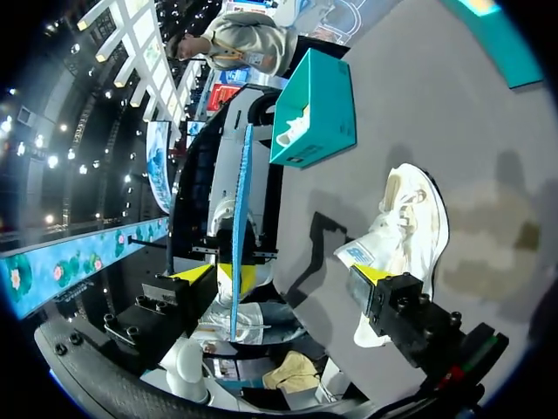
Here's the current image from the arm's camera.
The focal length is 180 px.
Need depth of the shoe at (397, 235) from the camera. No need to be exact.
=> 200 mm
Depth of the point at (330, 342) from the viewer? No need to be exact.
=> 407 mm
Is the point at (332, 133) nearer to the camera than the point at (295, 328), or the other way round?
=> the point at (332, 133)
distance the point at (330, 342) and the shoe at (397, 235)
No need to be exact.
=> 420 mm
